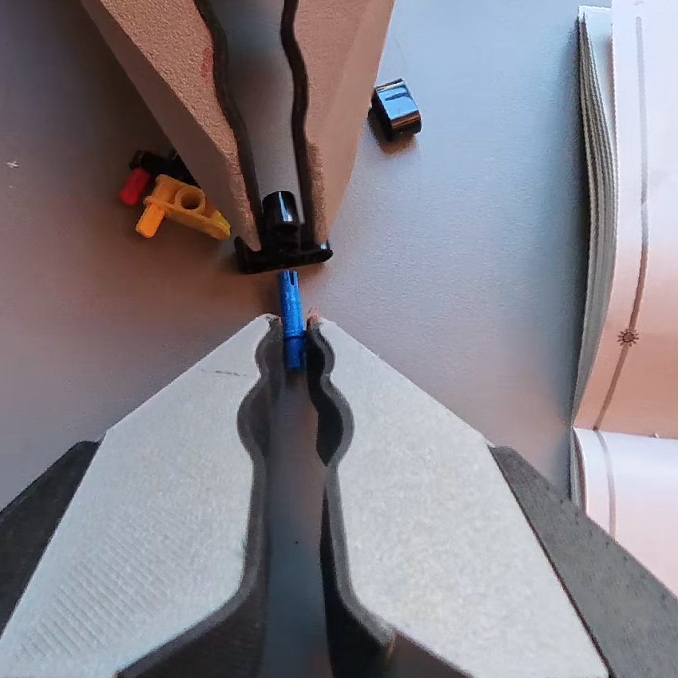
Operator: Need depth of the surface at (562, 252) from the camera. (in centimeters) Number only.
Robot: 16.8
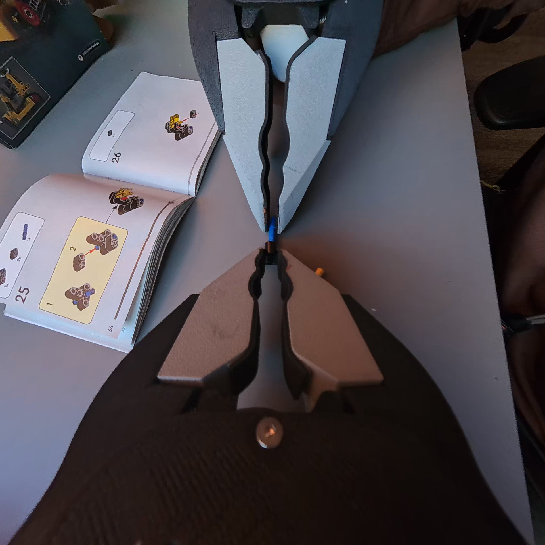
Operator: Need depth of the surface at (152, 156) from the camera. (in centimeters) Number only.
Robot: 18.5
